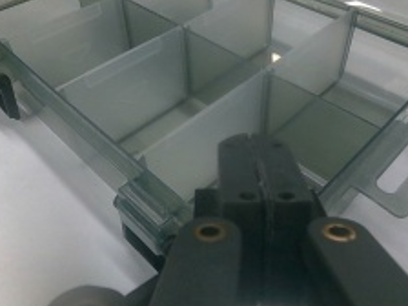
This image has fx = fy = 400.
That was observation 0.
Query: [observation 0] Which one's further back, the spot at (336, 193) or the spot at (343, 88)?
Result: The spot at (343, 88) lies farther out.
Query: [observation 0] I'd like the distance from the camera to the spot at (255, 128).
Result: Close to 16.2 cm.
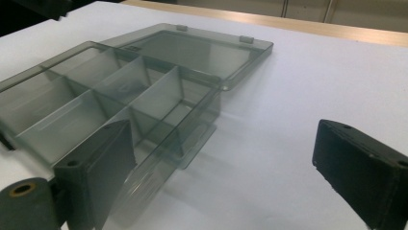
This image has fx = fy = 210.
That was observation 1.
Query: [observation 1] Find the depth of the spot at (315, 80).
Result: Around 23.0 cm.
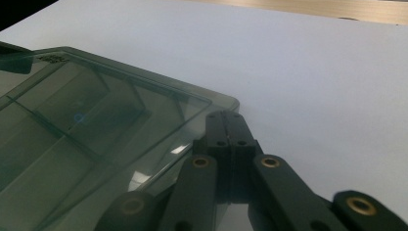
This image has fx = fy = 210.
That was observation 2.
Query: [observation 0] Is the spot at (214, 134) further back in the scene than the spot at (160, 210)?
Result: Yes
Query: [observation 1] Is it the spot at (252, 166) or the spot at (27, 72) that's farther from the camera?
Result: The spot at (27, 72) is farther.
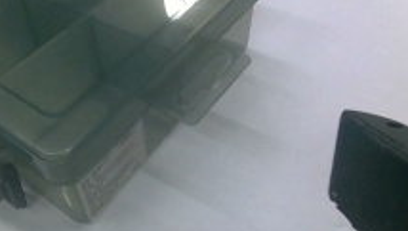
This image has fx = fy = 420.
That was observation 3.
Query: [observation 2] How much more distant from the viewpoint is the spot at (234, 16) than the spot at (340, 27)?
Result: Around 5.1 cm deeper.
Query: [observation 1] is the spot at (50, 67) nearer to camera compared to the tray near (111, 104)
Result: No
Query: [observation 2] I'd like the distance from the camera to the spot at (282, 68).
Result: 21.3 cm, roughly.
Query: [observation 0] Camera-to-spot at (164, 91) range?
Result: Close to 18.5 cm.
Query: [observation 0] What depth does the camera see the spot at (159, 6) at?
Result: About 21.7 cm.
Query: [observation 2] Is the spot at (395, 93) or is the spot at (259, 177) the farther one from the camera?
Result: The spot at (395, 93) sits farther back.
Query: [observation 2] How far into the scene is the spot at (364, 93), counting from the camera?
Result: It's 18.0 cm away.
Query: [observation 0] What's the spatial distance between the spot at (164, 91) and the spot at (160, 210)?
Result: About 8.3 cm apart.
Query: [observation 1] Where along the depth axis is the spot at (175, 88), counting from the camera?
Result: I'd say 20.5 cm.
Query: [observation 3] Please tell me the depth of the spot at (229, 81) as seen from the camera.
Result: The camera is 15.6 cm from the spot at (229, 81).
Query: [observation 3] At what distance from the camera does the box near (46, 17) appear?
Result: It's about 18.2 cm away.
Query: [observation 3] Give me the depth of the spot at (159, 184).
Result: Maybe 16.3 cm.
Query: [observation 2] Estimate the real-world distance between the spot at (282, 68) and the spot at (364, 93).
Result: It comes to 7.2 cm.
